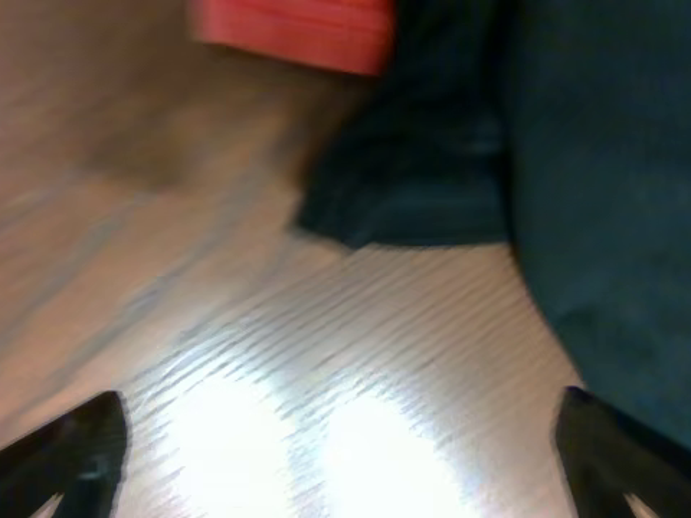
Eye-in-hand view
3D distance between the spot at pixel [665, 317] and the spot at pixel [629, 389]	3.2 cm
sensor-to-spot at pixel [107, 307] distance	15.2 cm
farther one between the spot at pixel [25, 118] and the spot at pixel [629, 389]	the spot at pixel [629, 389]
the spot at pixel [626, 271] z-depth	17.0 cm
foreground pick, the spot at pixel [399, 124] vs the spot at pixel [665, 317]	the spot at pixel [399, 124]
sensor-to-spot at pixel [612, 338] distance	17.9 cm
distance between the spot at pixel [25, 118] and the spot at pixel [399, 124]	11.1 cm
